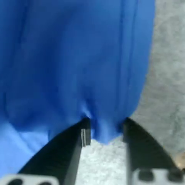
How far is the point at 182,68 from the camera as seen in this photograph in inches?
4.28

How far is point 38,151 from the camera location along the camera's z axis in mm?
95

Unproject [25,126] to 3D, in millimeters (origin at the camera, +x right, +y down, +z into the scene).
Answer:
(-44, 22, 118)

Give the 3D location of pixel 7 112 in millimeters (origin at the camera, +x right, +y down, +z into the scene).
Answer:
(-55, 13, 114)

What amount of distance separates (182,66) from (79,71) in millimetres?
65

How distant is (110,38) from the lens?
0.316ft

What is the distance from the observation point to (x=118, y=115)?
116 mm

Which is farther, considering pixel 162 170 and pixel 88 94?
pixel 88 94

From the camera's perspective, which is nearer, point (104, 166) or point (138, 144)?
point (138, 144)

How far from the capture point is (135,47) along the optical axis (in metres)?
0.10

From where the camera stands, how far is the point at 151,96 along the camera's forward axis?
117 millimetres

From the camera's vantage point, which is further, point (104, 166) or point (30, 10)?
point (104, 166)

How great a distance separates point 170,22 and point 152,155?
0.235 feet

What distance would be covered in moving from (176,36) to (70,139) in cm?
8.6

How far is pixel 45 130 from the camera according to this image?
119 mm

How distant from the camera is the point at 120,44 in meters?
0.10

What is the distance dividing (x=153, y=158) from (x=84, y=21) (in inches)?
3.11

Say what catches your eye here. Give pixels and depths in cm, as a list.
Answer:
- blue shirt [70,69]: 10.4 cm
